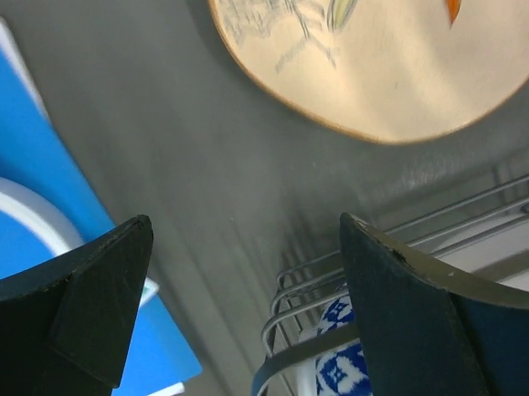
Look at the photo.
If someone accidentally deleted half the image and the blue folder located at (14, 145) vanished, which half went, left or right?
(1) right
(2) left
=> 2
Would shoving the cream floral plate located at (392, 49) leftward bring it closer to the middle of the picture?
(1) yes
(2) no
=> 1
